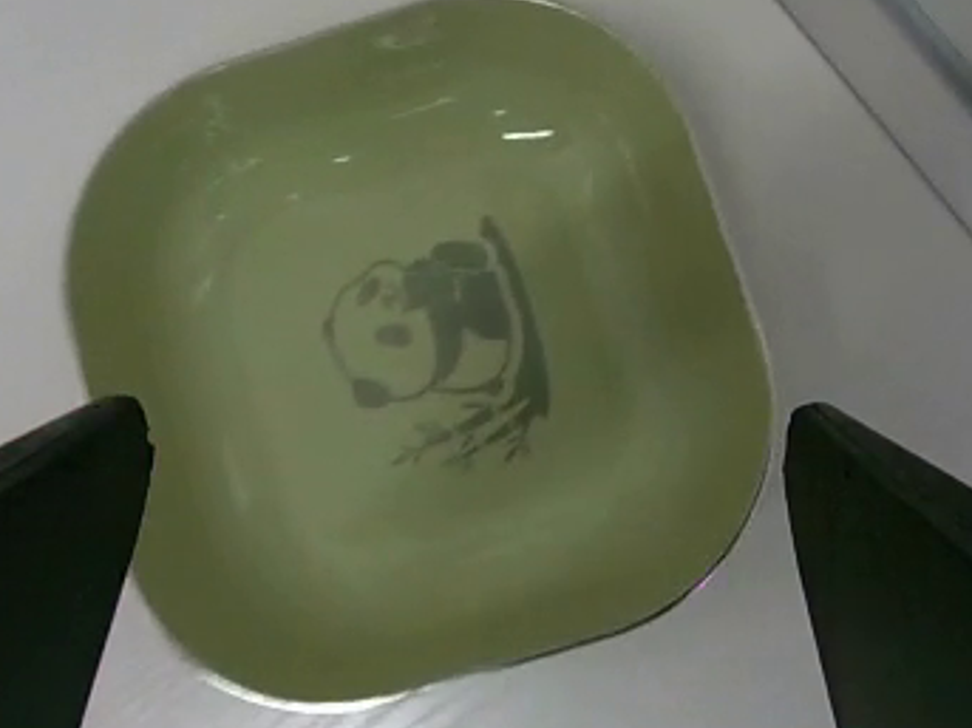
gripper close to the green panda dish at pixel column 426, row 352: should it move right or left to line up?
left
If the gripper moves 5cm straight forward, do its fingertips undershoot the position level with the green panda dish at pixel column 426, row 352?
yes
